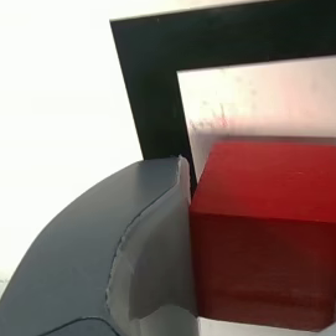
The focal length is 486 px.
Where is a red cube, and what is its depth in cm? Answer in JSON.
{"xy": [269, 233], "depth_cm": 11.6}
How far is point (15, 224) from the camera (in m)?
0.206
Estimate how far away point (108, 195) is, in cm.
10.5
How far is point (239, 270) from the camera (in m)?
0.124
